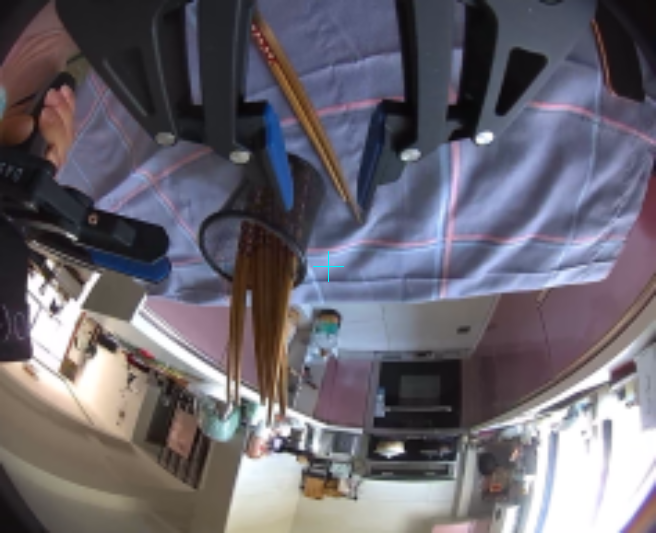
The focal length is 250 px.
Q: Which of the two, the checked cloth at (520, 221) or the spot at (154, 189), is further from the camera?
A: The spot at (154, 189)
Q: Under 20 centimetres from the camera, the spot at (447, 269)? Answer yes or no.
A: No
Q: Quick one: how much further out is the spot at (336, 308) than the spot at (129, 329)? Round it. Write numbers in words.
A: One hundred nineteen centimetres
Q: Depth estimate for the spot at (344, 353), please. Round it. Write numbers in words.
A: Two hundred thirty-two centimetres
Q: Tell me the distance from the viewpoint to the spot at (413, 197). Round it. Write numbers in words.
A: Twenty-two centimetres
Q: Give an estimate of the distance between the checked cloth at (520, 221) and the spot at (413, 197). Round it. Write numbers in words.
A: Twelve centimetres
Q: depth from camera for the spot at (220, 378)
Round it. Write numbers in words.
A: Eighty-five centimetres
